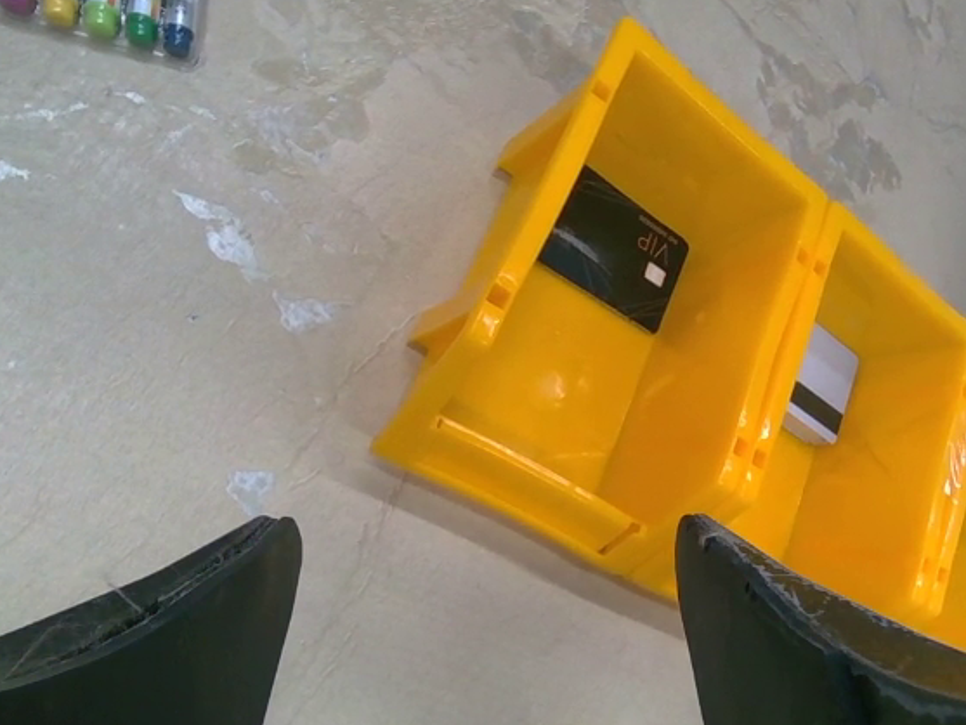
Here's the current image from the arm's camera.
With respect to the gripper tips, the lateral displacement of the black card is 4.9 centimeters to the right.
